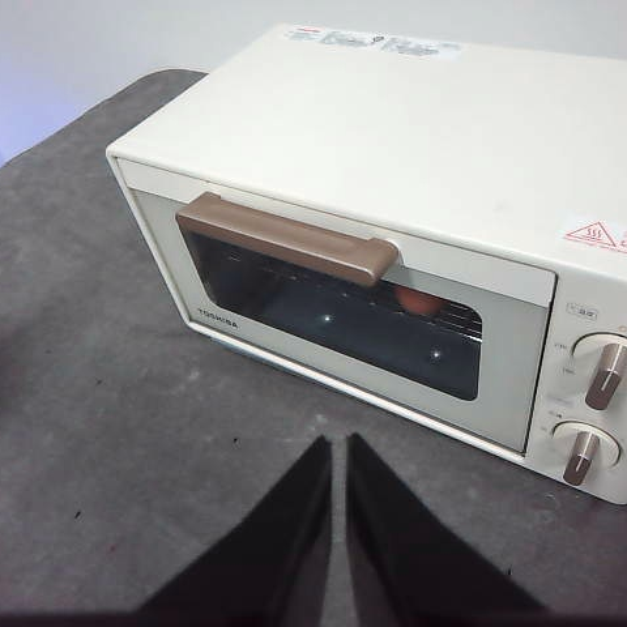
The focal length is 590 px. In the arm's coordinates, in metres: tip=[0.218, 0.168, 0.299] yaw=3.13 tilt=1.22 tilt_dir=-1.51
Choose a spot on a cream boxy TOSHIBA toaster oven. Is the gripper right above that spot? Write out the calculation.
Cream boxy TOSHIBA toaster oven: pixel (477, 238)
Going straight down, the gripper lands: below the picture
Gap right in the picture ≈ 0.056 m
Gap up in the picture ≈ 0.163 m
Picture right, in the arm's axes = (cos(yaw), sin(yaw)) = (cos(3.13), sin(3.13)) = (-1.000, 0.012)
Picture up, in the arm's axes = (-sin(yaw), cos(yaw)) = (-0.012, -1.000)
Move = gap right · picture right + gap up · picture up = 0.056 · (-1.000, 0.012) + 0.163 · (-0.012, -1.000) = (-0.058, -0.162) m
New position = tip + move = (0.218, 0.168) + (-0.058, -0.162) = (0.160, 0.006) m
Distance to move = √((-0.058)² + (-0.162)²) = 0.172 m
Lined up (within 0.02 m)? 0.172 ≥ 0.02, so no
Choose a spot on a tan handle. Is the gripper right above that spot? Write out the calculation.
Tan handle: pixel (355, 260)
Going straight down, the gripper lands: below the picture
Gap right in the picture ≈ -0.005 m
Gap up in the picture ≈ 0.173 m
Picture right, in the arm's axes = (cos(yaw), sin(yaw)) = (cos(3.13), sin(3.13)) = (-1.000, 0.012)
Picture up, in the arm's axes = (-sin(yaw), cos(yaw)) = (-0.012, -1.000)
Move = gap right · picture right + gap up · picture up = -0.005 · (-1.000, 0.012) + 0.173 · (-0.012, -1.000) = (0.003, -0.173) m
New position = tip + move = (0.218, 0.168) + (0.003, -0.173) = (0.221, -0.005) m
Distance to move = √(0.003² + (-0.173)²) = 0.173 m
Lined up (within 0.02 m)? 0.173 ≥ 0.02, so no
